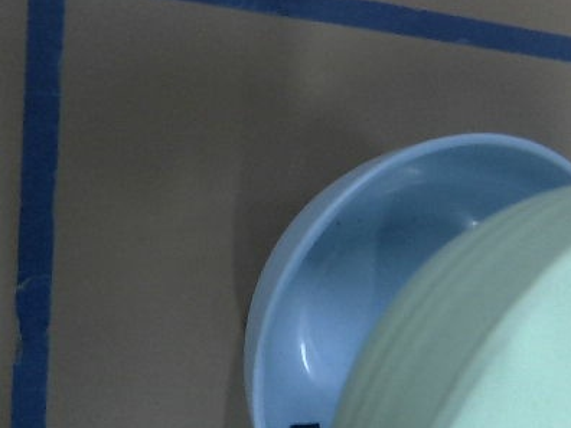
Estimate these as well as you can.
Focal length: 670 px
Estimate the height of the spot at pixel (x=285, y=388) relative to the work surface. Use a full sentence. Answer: Measured up from the work surface, the spot at pixel (x=285, y=388) is at 2.0 centimeters.
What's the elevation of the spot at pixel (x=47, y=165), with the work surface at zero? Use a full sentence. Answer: Relative to the work surface, the height of the spot at pixel (x=47, y=165) is 0.0 centimeters.
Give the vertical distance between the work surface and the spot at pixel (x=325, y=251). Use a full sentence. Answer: The spot at pixel (x=325, y=251) is 1.6 centimeters above the work surface.
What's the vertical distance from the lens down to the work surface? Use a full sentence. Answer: The camera is 21.1 centimeters above the work surface.
